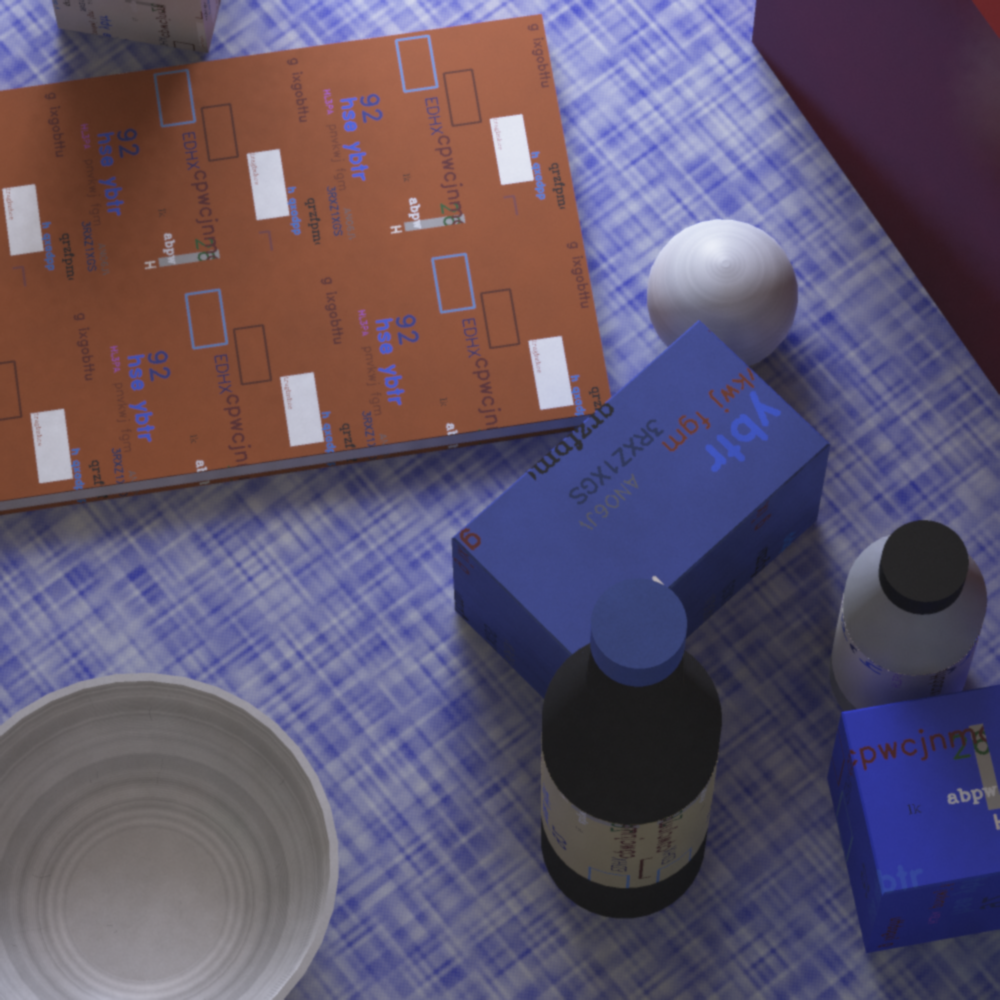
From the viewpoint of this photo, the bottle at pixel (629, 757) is 1.36 meters away.
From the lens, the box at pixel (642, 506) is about 1.49 meters away.
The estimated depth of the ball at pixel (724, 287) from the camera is 1.54 meters.
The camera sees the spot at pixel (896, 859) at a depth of 1.44 meters.
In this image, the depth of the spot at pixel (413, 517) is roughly 1.57 meters.
